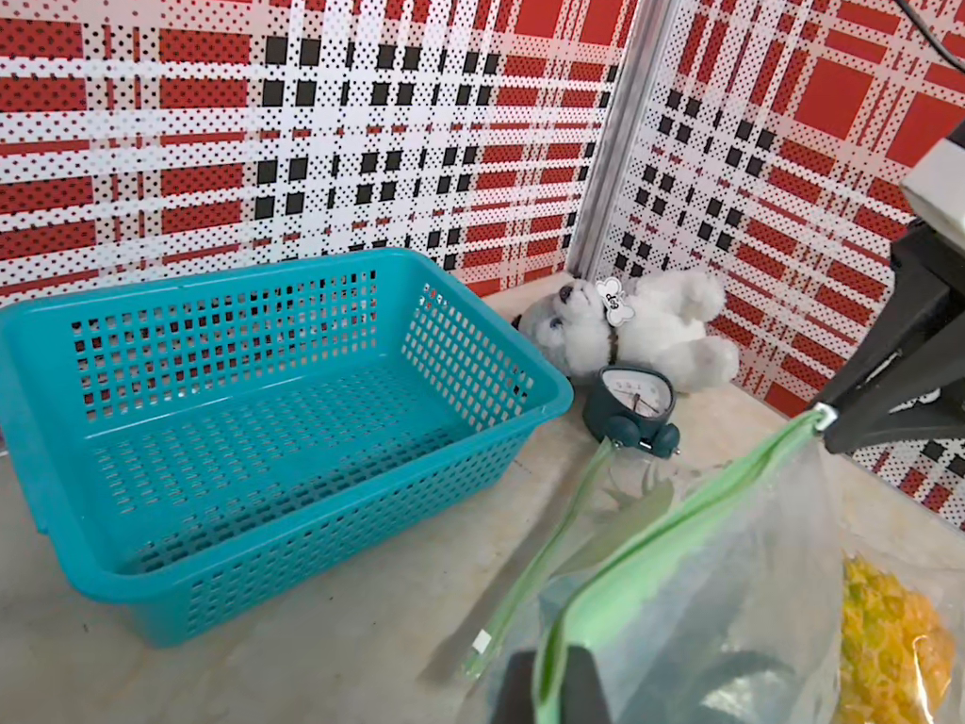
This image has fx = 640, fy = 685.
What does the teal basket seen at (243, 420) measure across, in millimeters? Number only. 248
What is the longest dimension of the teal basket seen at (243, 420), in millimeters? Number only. 364
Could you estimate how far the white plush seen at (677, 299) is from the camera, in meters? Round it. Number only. 0.70
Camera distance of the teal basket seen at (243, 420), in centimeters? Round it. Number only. 55
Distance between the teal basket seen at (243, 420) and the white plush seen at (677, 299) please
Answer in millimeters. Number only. 447
